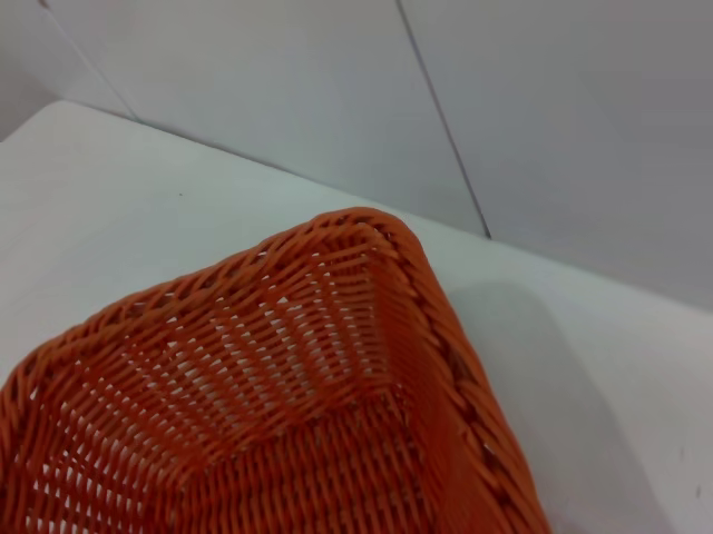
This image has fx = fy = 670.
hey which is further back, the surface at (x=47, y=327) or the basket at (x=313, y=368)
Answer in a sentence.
Between the surface at (x=47, y=327) and the basket at (x=313, y=368), the greater distance from the camera belongs to the surface at (x=47, y=327).
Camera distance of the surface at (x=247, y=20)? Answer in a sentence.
The z-distance from the camera to the surface at (x=247, y=20) is 37.0 cm.
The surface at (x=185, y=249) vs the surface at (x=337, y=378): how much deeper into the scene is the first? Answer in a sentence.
The additional distance from the camera to the surface at (x=185, y=249), beyond the surface at (x=337, y=378), is 16.9 cm.
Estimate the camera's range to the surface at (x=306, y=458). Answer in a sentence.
The distance between the lens and the surface at (x=306, y=458) is 34.0 cm.
